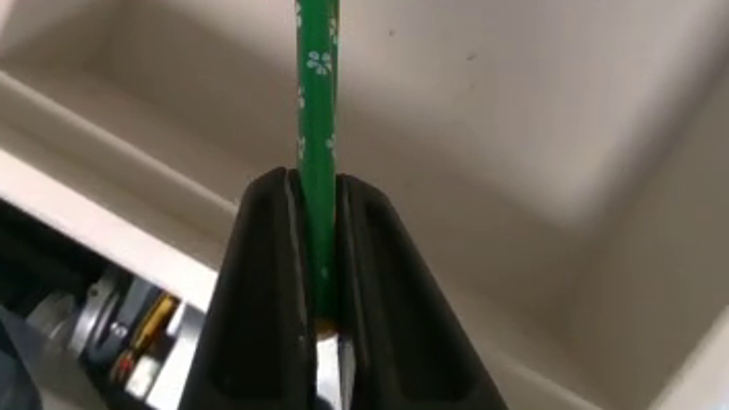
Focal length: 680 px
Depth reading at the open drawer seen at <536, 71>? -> roughly 417 millimeters
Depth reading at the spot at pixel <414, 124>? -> roughly 422 millimeters
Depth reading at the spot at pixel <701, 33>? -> roughly 409 millimeters
